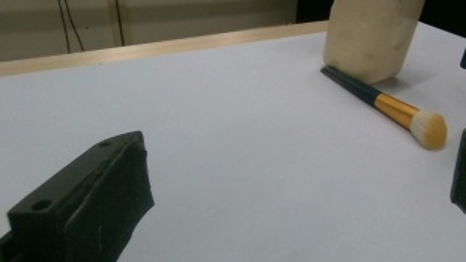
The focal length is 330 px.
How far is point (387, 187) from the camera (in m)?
0.248
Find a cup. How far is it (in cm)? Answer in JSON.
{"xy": [376, 6], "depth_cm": 33.2}
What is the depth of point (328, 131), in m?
0.303
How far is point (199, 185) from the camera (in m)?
0.231
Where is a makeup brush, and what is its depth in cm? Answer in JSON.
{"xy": [423, 122], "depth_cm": 29.3}
